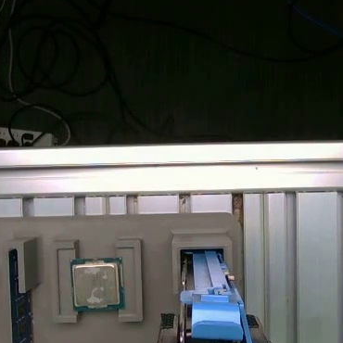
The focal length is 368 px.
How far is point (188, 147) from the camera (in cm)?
27.6
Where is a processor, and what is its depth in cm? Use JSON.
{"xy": [97, 285], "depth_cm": 25.8}
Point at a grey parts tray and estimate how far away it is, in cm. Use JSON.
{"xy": [143, 231], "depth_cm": 27.0}
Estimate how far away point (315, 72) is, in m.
1.093
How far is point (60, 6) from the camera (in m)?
1.092
